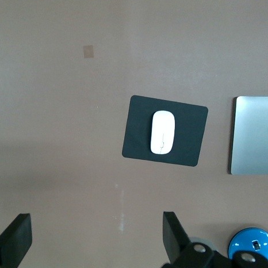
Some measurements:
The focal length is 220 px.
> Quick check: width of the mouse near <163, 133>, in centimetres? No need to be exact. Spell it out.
Six centimetres
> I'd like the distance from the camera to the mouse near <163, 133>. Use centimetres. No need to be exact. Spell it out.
Fifty-seven centimetres
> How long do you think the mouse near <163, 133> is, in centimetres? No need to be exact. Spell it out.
Eleven centimetres
